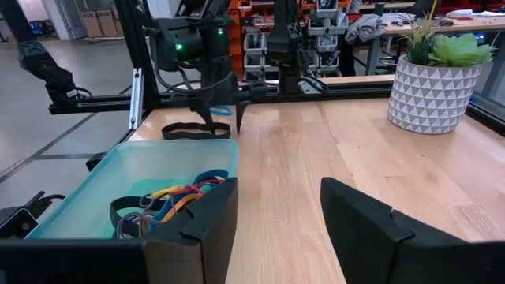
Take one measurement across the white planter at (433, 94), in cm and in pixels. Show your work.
Real size ≈ 12.2 cm
Edges: (429, 134), (437, 67)
Size in the image = sqrt((437 - 429)^2 + (134 - 67)^2) = 67 px
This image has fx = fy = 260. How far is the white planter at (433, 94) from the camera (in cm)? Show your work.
Distance from the camera = focal length * real size / size in the image = 260 * 12.2 / 67 = 47.3 cm
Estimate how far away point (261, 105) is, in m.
0.646
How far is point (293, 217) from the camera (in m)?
0.328
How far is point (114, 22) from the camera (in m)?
5.113
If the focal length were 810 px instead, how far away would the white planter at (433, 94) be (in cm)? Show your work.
Distance from the camera = focal length * real size / size in the image = 810 * 12.2 / 67 = 147.5 cm
